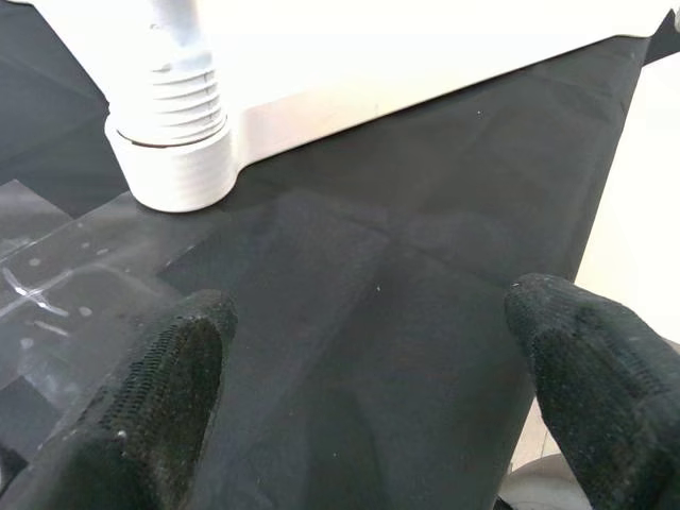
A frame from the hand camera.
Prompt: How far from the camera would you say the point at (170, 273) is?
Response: Roughly 19.1 cm

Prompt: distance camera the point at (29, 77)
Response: Roughly 29.5 cm

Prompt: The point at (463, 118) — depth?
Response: Roughly 30.5 cm

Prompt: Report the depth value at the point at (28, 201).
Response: Roughly 21.3 cm

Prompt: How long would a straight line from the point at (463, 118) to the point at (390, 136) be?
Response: Roughly 6.1 cm

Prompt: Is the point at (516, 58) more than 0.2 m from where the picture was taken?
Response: Yes

